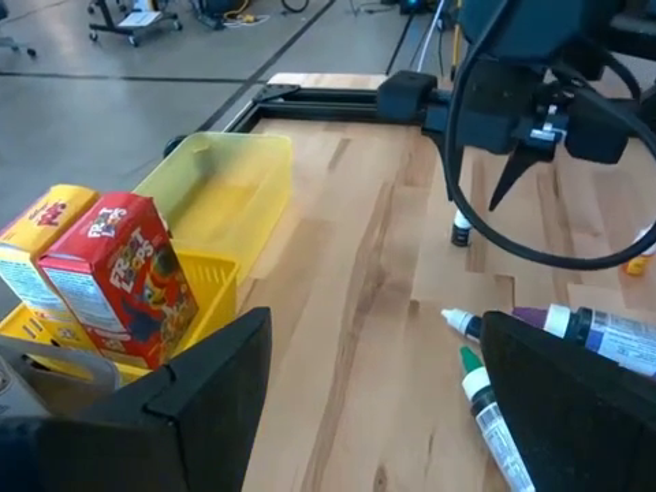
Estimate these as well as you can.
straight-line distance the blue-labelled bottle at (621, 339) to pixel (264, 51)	354.9 cm
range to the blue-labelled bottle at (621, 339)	29.8 cm
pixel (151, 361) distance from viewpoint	33.2 cm
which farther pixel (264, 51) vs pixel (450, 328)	pixel (264, 51)
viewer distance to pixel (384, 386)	32.3 cm
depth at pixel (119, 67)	338.7 cm
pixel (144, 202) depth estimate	31.2 cm
